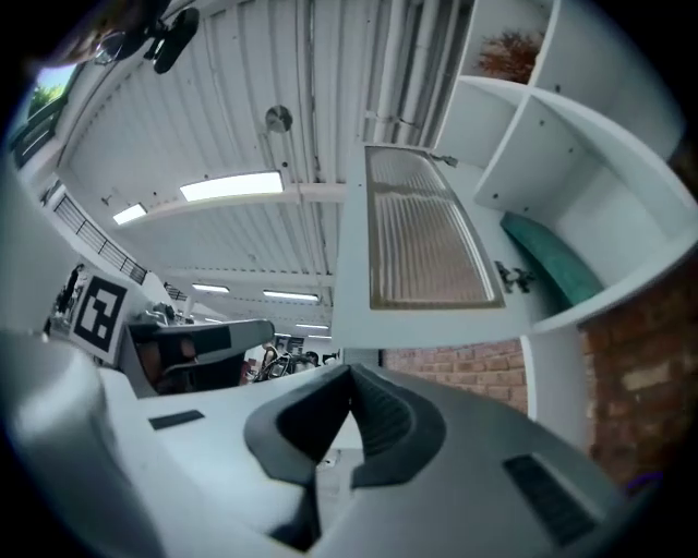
Please tell me the depth of pixel <344, 310> as seen from the camera.
A: 0.7 feet
B: 1.1 feet
A
distance from camera to pixel <289, 245>?
A: 26.0 feet
B: 8.5 feet
C: 14.8 feet
D: 4.8 feet
B
Depth to pixel <221, 194>, please.
A: 4.2 feet
B: 2.0 feet
A
Find the depth of pixel <202, 255>.
A: 6.7 feet
B: 19.2 feet
C: 9.5 feet
D: 13.5 feet
C
Now determine: pixel <320, 135> or pixel <455, 206>, which is farther from the camera?
A: pixel <320, 135>
B: pixel <455, 206>
A
Let me know the depth of pixel <217, 270>.
A: 11.2 feet
B: 5.7 feet
C: 8.0 feet
A
Let me check the distance from pixel <289, 245> to pixel <202, 255>.
A: 4.9 feet
B: 7.3 feet
B
what is distance between pixel <320, 135> and pixel <221, 194>
A: 1.8 feet
B: 3.6 feet
B
